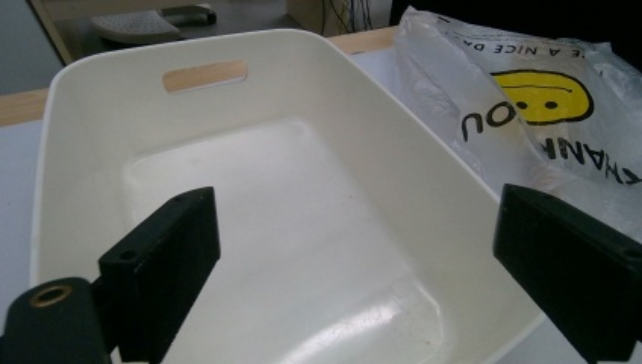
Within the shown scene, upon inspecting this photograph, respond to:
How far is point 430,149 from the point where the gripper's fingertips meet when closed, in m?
0.110

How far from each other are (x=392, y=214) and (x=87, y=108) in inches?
9.28

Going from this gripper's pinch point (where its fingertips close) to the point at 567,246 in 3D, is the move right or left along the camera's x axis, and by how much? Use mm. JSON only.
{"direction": "right", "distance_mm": 45}

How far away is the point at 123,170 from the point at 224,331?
166mm

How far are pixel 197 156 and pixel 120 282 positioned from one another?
253 millimetres

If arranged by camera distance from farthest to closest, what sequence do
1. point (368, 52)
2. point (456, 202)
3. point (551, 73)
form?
point (368, 52)
point (551, 73)
point (456, 202)

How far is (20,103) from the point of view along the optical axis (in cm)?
36.6

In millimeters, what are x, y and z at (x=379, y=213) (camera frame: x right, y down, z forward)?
(47, 25, 267)

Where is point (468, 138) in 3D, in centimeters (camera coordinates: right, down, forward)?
(15.8, -4.7, 35.2)

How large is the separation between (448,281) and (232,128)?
23.3 centimetres

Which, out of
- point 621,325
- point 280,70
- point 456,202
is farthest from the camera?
point 280,70

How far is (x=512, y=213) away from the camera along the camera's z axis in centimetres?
9.0

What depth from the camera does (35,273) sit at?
12.3 cm

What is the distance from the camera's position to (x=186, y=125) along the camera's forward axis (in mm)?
299

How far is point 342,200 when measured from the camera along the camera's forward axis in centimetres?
27.8

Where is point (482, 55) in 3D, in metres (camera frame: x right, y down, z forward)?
(0.199, -0.157, 0.403)

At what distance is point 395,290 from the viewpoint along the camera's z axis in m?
0.228

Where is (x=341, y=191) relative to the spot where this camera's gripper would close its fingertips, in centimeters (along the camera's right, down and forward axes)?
(0.8, 0.1, 17.1)

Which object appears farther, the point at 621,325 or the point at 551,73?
the point at 551,73

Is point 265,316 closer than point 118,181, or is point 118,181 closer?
point 265,316

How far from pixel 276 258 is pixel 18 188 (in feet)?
0.726

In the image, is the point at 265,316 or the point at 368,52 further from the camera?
the point at 368,52

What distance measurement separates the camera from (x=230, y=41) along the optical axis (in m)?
0.269

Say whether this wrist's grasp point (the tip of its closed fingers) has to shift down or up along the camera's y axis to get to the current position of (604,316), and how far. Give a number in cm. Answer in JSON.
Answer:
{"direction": "down", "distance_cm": 1.9}

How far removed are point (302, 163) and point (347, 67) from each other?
94 millimetres

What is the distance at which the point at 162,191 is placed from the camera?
10.69 inches

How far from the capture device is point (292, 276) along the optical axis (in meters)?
0.231
